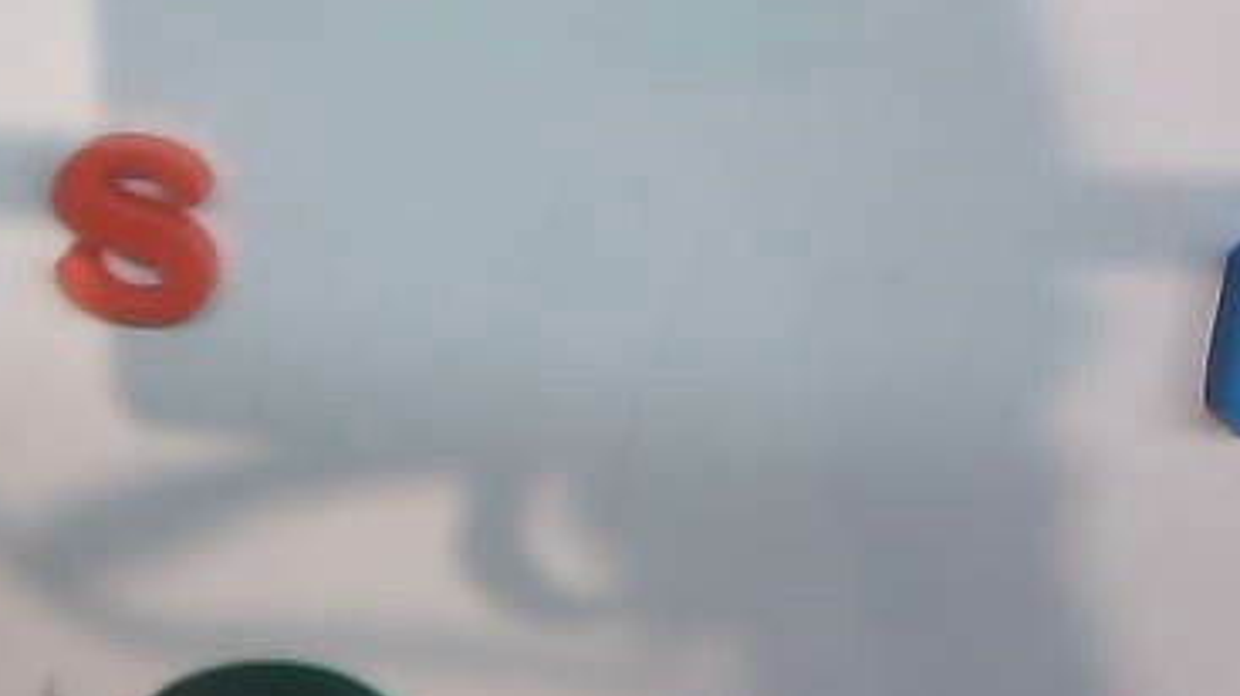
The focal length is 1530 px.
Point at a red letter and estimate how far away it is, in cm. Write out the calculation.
Position in the image: (126, 187)
Edges: (127, 135), (142, 323)
Apparent size = √((142 − 127)² + (323 − 135)²) = 189 px
Actual size ≈ 2.4 cm
Depth = focal length × actual size ÷ apparent size = 1530 × 2.4 ÷ 189 = 19.4 cm
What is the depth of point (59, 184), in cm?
18.7
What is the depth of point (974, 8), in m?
0.17
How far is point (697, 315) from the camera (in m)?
0.19
